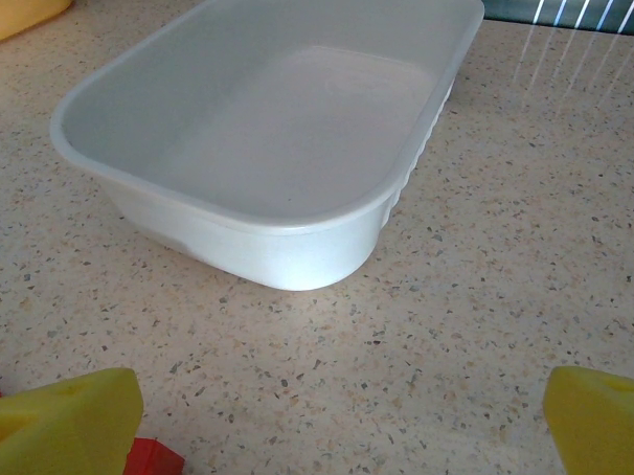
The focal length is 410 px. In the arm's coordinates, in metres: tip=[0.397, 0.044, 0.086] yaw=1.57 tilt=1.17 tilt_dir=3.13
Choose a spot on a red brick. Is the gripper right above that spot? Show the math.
Red brick: at (151, 466)
Going straight down, the gripper lands at: (338, 465)
Offset right in the image: about -0.059 m
Offset up in the image: about -0.006 m
Image right, in the arm's axes = (cos(yaw), sin(yaw)) = (cos(1.57), sin(1.57)) = (0.001, 1.000)
Image up, in the arm's axes = (-sin(yaw), cos(yaw)) = (-1.000, 0.001)
Move = offset right * image right + offset up * image up = -0.059 * (0.001, 1.000) + (-0.006) * (-1.000, 0.001) = (0.006, -0.059) m
New position = tip + move = (0.397, 0.044) + (0.006, -0.059) = (0.403, -0.015) m
Length of the move = sqrt(0.006^2 + (-0.059)^2) = 0.059 m
Lined up (within 0.02 m)? 0.059 >= 0.02, so no
